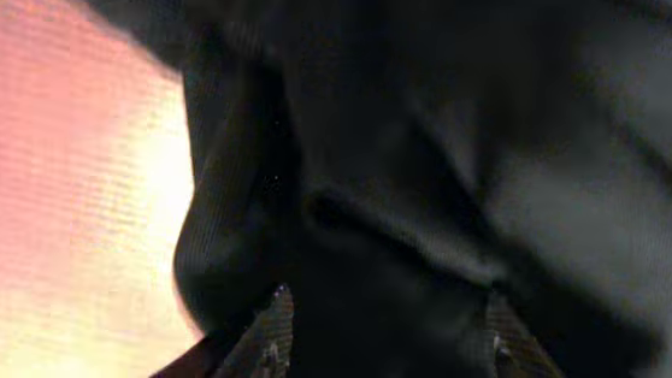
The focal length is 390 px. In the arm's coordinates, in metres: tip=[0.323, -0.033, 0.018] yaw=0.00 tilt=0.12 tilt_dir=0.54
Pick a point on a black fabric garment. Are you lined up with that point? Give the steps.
Black fabric garment: at (487, 135)
Going straight down, the gripper lands at: (368, 238)
Gap right in the picture: about 0.033 m
Gap up in the picture: about 0.033 m
Picture right, in the arm's axes = (cos(yaw), sin(yaw)) = (cos(0.00), sin(0.00)) = (1.000, 0.000)
Picture up, in the arm's axes = (-sin(yaw), cos(yaw)) = (0.000, 1.000)
Move = gap right * picture right + gap up * picture up = 0.033 * (1.000, 0.000) + 0.033 * (0.000, 1.000) = (0.033, 0.033) m
Target = tip + move = (0.323, -0.033) + (0.033, 0.033) = (0.356, 0.000) m
Length of the move = sqrt(0.033^2 + 0.033^2) = 0.047 m
Lined up (within 0.02 m)? 0.047 >= 0.02, so no
